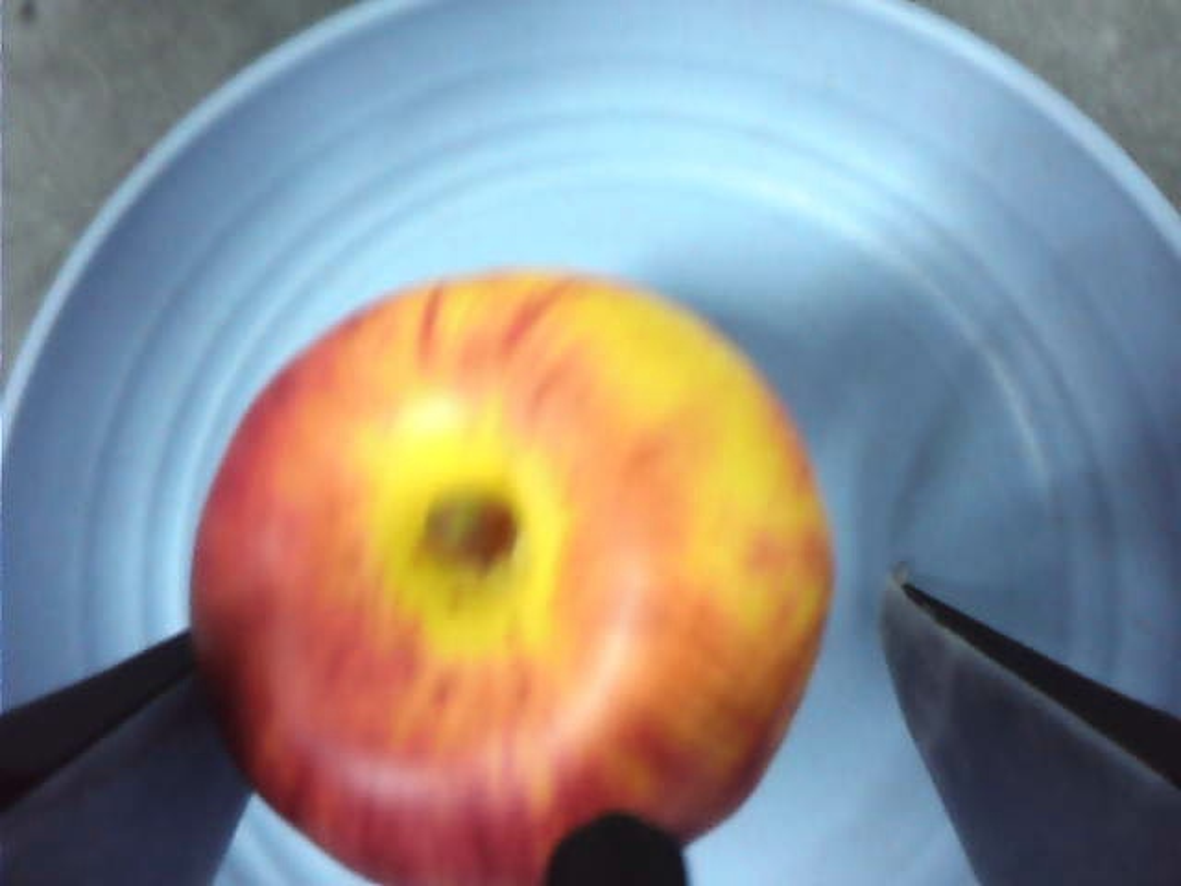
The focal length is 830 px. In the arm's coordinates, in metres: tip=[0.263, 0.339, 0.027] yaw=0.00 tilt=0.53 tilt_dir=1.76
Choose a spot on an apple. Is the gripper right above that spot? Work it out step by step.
Apple: pixel (513, 554)
Where the gripper would land: (604, 601)
Gap right in the image ≈ -0.002 m
Gap up in the image ≈ 0.006 m
Image right, in the arm's axes = (cos(yaw), sin(yaw)) = (cos(0.00), sin(0.00)) = (1.000, 0.000)
Image up, in the arm's axes = (-sin(yaw), cos(yaw)) = (0.000, 1.000)
Move = gap right · image right + gap up · image up = -0.002 · (1.000, 0.000) + 0.006 · (0.000, 1.000) = (-0.002, 0.006) m
Goal = tip + move = (0.263, 0.339) + (-0.002, 0.006) = (0.261, 0.345) m
Length of the move = √((-0.002)² + 0.006²) = 0.006 m
Lined up (within 0.02 m)? 0.006 < 0.02, so yes
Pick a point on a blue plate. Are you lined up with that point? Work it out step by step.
Blue plate: pixel (945, 266)
Where the gripper would land: (604, 601)
Gap right in the image ≈ 0.056 m
Gap up in the image ≈ 0.056 m
Image right, in the arm's axes = (cos(yaw), sin(yaw)) = (cos(0.00), sin(0.00)) = (1.000, 0.000)
Image up, in the arm's axes = (-sin(yaw), cos(yaw)) = (0.000, 1.000)
Move = gap right · image right + gap up · image up = 0.056 · (1.000, 0.000) + 0.056 · (0.000, 1.000) = (0.056, 0.056) m
Goal = tip + move = (0.263, 0.339) + (0.056, 0.056) = (0.319, 0.395) m
Length of the move = √(0.056² + 0.056²) = 0.079 m
Lined up (within 0.02 m)? 0.079 ≥ 0.02, so no
